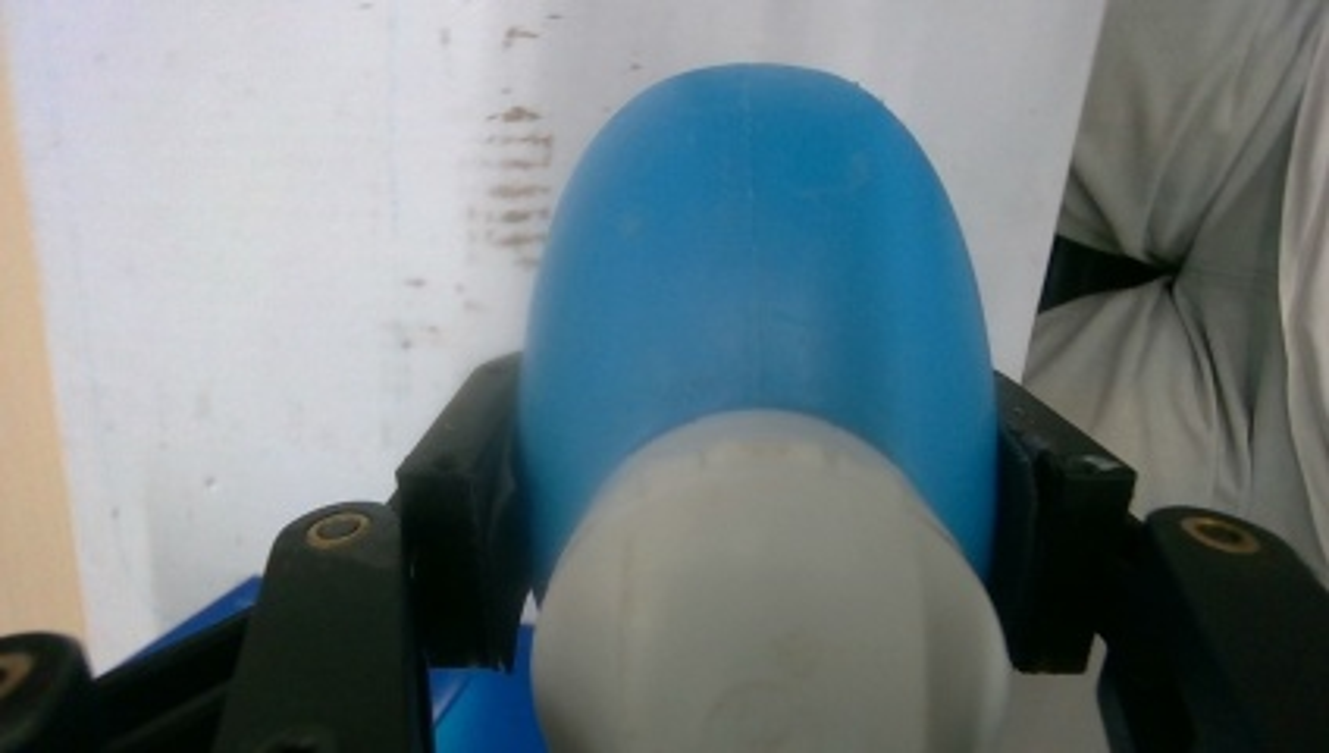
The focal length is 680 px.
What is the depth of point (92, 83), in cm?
32.9
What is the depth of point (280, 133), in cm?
32.2
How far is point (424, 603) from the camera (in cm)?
7.7
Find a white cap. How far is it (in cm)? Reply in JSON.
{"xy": [769, 619], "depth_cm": 5.8}
